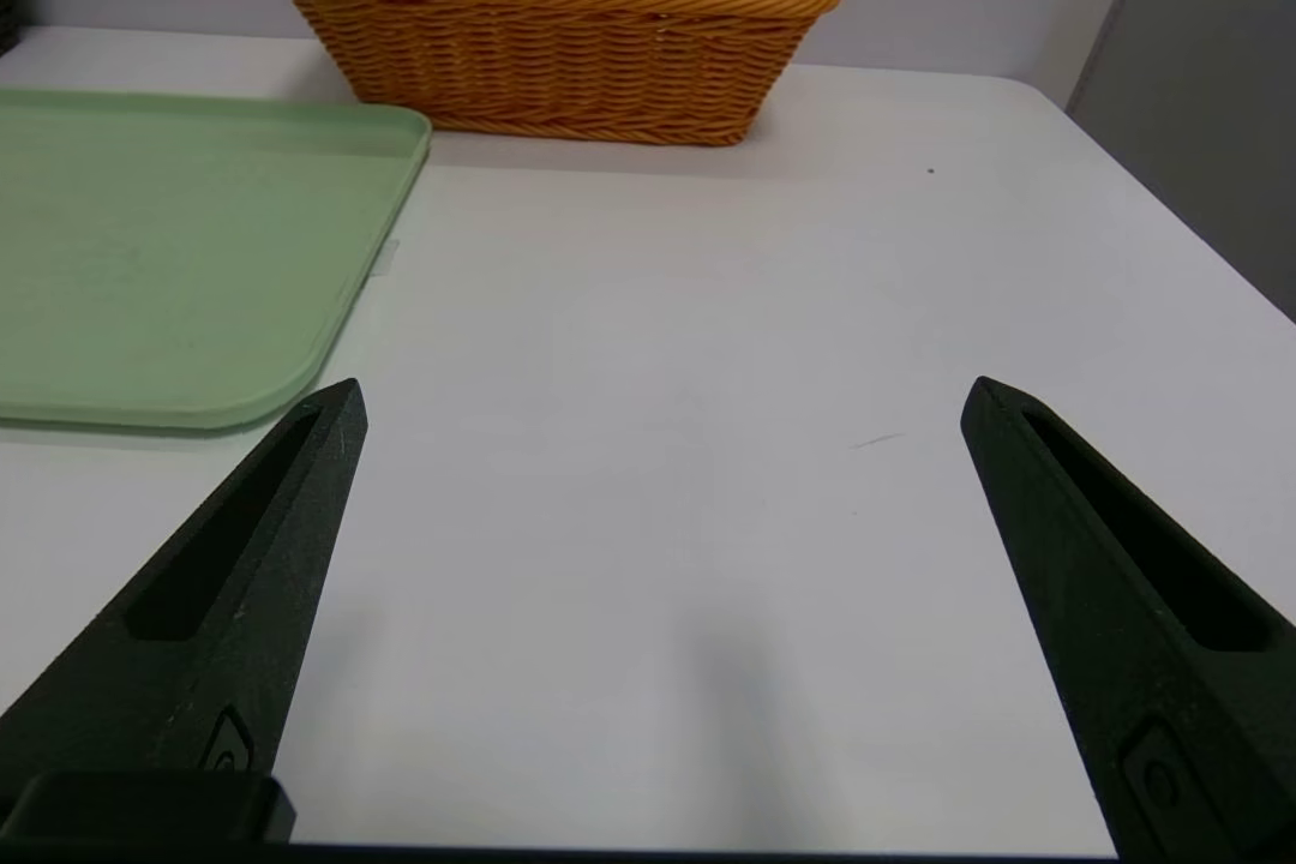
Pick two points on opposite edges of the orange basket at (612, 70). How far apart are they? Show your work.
True span ≈ 23.5 cm
Edges: (343, 72), (779, 72)
Span in pixels = 779 - 343 = 436 px
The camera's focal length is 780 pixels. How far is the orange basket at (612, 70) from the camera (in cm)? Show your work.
Depth = focal length * true span / span in pixels = 780 * 23.5 / 436 = 42.0 cm
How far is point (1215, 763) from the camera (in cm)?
6.7
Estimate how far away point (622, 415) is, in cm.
27.0
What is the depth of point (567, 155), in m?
0.426
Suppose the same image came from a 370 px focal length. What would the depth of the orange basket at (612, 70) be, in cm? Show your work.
Depth = focal length * true span / span in pixels = 370 * 23.5 / 436 = 19.9 cm
